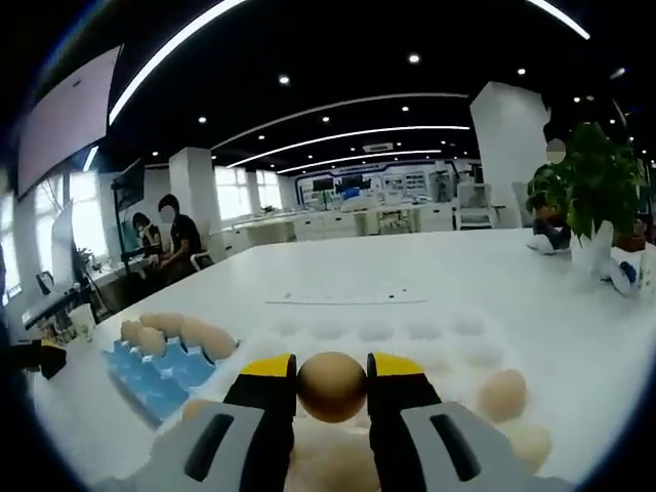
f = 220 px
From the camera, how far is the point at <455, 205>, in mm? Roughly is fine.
2258 mm.
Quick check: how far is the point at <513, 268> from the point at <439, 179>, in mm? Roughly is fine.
2956 mm.
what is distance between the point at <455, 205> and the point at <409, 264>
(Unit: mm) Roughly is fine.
2268 mm.
